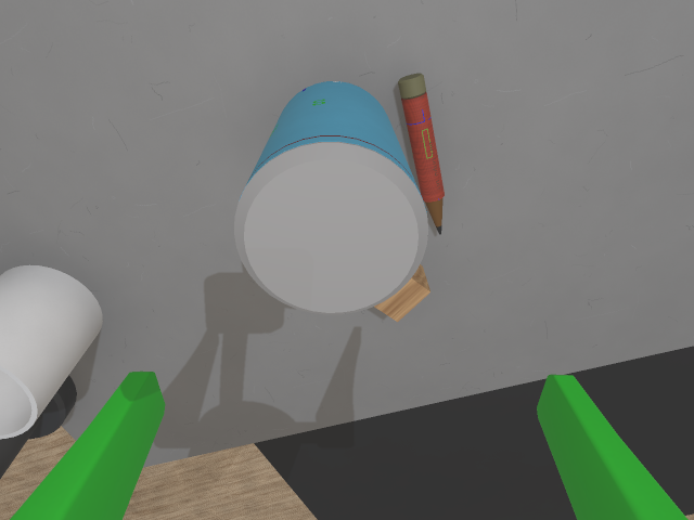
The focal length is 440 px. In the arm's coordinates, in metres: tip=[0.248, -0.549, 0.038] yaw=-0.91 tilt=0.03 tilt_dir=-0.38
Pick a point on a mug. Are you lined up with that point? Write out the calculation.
Mug: at (40, 339)
Where the gripper would land: (346, 262)
Offset right in the image ≈ -0.177 m
Offset up in the image ≈ -0.092 m
Image right, in the arm's axes = (cos(yaw), sin(yaw)) = (cos(-0.91), sin(-0.91)) = (0.614, -0.790)
Image up, in the arm's axes = (-sin(yaw), cos(yaw)) = (0.790, 0.614)
Move = offset right × image right + offset up × image up = -0.177 × (0.614, -0.790) + (-0.092) × (0.790, 0.614) = (-0.181, 0.083) m
Target = tip + move = (0.248, -0.549) + (-0.181, 0.083) = (0.067, -0.466) m
Distance to move = √((-0.181)² + 0.083²) = 0.199 m
Lined up (within 0.02 m)? 0.199 ≥ 0.02, so no
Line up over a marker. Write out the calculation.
Marker: at (423, 143)
Where the gripper would land: (346, 262)
Offset right in the image ≈ 0.044 m
Offset up in the image ≈ 0.009 m
Image right, in the arm's axes = (cos(yaw), sin(yaw)) = (cos(-0.91), sin(-0.91)) = (0.614, -0.790)
Image up, in the arm's axes = (-sin(yaw), cos(yaw)) = (0.790, 0.614)
Move = offset right × image right + offset up × image up = 0.044 × (0.614, -0.790) + 0.009 × (0.790, 0.614) = (0.034, -0.029) m
Target = tip + move = (0.248, -0.549) + (0.034, -0.029) = (0.282, -0.578) m
Distance to move = √(0.034² + (-0.029)²) = 0.045 m
Already lined up (within 0.02 m)? 0.045 ≥ 0.02, so no
